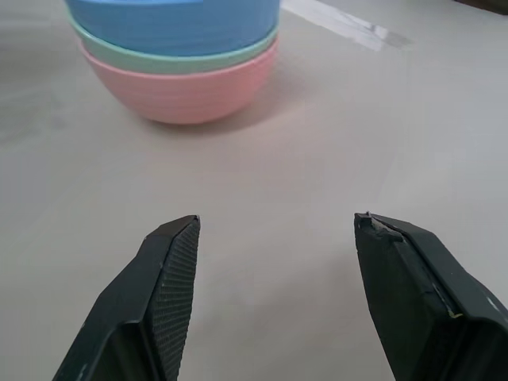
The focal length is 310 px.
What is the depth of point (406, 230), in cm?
7.6
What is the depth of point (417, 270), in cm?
6.5
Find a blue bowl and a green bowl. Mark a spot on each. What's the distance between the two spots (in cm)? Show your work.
Blue bowl: at (184, 28), depth ≈ 16.4 cm
Green bowl: at (119, 57), depth ≈ 17.9 cm
Offset across the image ≈ 4.2 cm
Depth offset = 17.9 − 16.4 = 1.5 cm
Distance = √(offset across the image² + depth offset²) = √(4.2² + 1.5²) = 4.5 cm
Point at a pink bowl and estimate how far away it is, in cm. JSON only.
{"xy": [202, 97], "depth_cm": 19.8}
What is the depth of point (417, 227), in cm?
7.8
